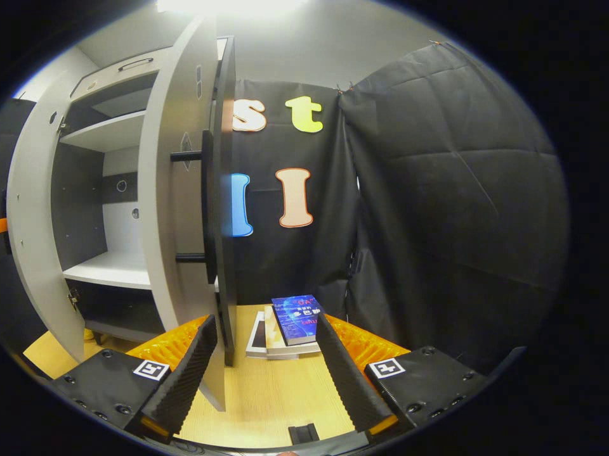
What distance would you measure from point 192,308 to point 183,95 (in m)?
0.253

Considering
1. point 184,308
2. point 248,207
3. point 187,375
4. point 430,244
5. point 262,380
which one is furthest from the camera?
point 248,207

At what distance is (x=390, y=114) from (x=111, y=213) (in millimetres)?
1258

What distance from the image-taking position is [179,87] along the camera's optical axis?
11.4cm

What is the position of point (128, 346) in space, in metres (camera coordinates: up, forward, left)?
(-0.479, 0.380, 0.577)

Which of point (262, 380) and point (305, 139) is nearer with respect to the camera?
point (262, 380)

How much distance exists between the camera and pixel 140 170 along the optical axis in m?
0.099

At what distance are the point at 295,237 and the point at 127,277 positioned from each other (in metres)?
0.789

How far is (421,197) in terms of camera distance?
0.666 m

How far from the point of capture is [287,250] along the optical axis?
3.370 feet

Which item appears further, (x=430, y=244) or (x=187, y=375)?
(x=430, y=244)

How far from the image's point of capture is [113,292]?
54.2cm

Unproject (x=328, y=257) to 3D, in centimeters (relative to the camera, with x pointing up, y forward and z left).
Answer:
(-17.9, 108.9, -13.2)

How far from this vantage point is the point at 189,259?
146mm

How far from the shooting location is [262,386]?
39.0cm

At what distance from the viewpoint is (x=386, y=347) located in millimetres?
91

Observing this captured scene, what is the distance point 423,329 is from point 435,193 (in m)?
0.598
